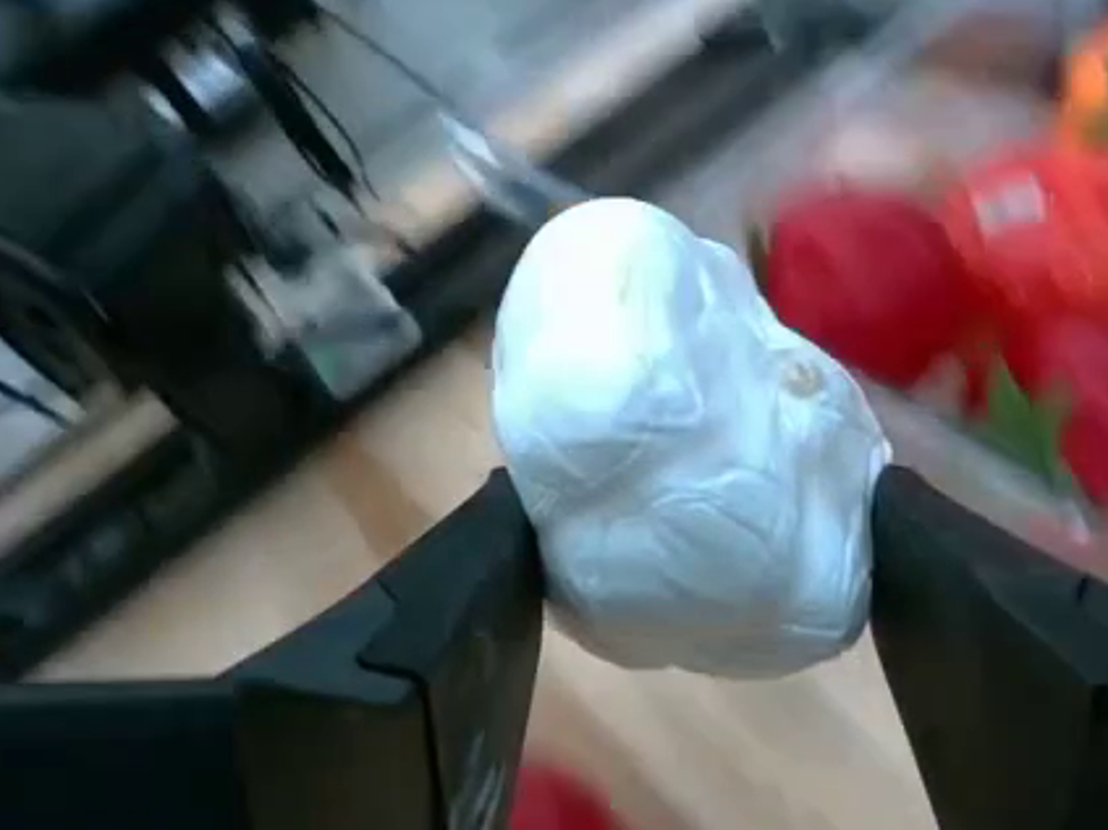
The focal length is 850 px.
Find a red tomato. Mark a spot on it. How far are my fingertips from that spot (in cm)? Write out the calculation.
Where the fingertips would meet: at (706, 510), depth: about 10.9 cm
Red tomato: at (868, 289), depth: about 22.8 cm
Ahead = object depth - fingertip depth = 22.8 - 10.9 = 11.9 cm
Right of the fingertips: about 5.5 cm
Down from the fingertips: about -3.9 cm
Total distance = sqrt(ahead^2 + right^2 + down^2) = sqrt(11.9^2 + 5.5^2 + (-3.9)^2) = 13.7 cm
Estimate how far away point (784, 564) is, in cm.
8.9
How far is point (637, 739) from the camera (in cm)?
25.2
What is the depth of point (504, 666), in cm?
7.9
